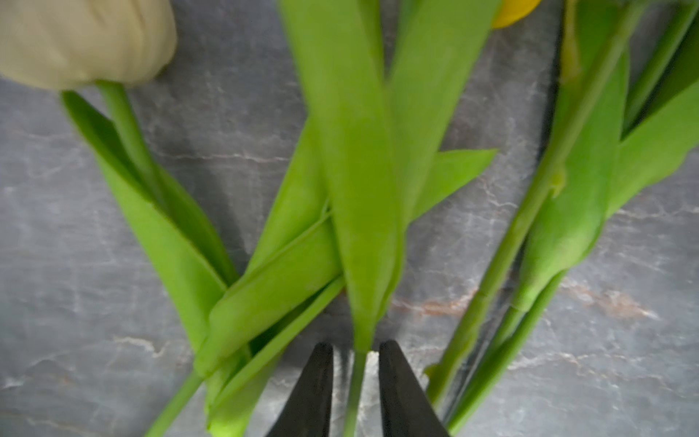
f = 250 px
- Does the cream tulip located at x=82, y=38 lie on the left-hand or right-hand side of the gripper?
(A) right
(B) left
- B
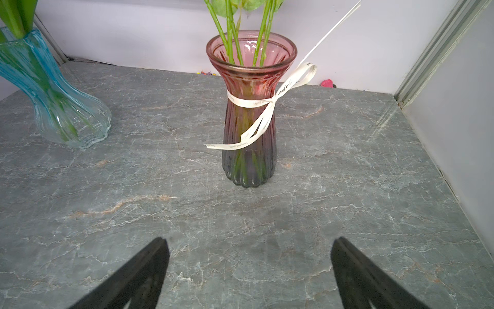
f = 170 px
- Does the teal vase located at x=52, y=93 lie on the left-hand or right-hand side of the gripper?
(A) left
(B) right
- A
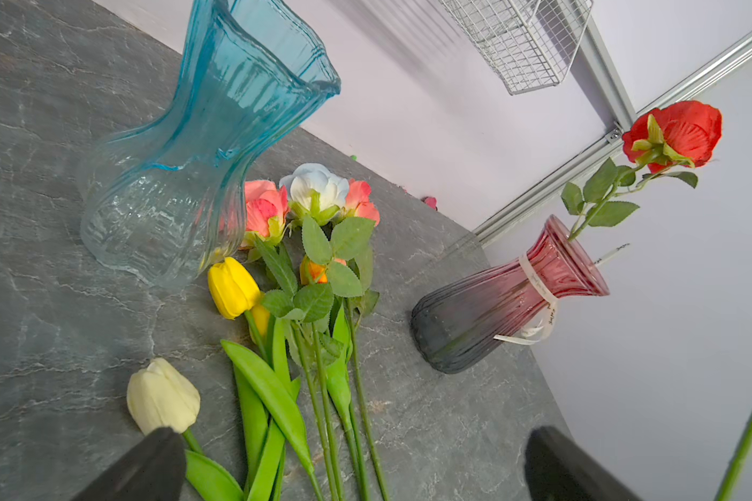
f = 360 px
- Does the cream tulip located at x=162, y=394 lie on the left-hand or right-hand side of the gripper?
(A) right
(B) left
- B
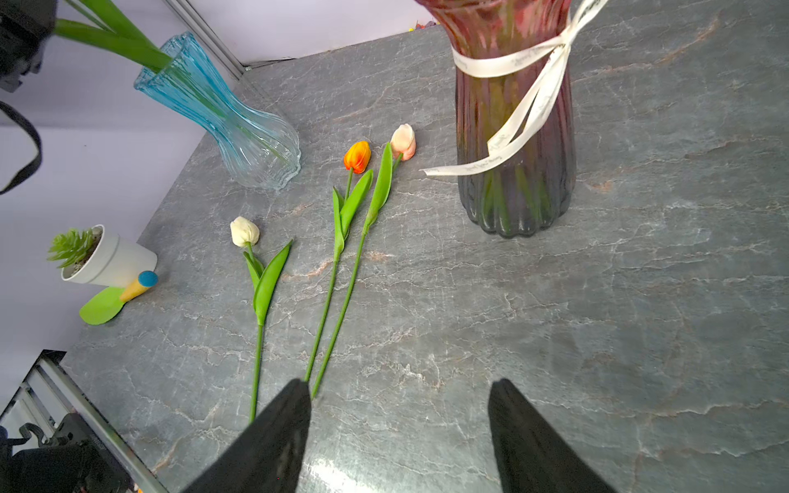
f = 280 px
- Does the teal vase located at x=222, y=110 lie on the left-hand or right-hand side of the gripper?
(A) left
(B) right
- A
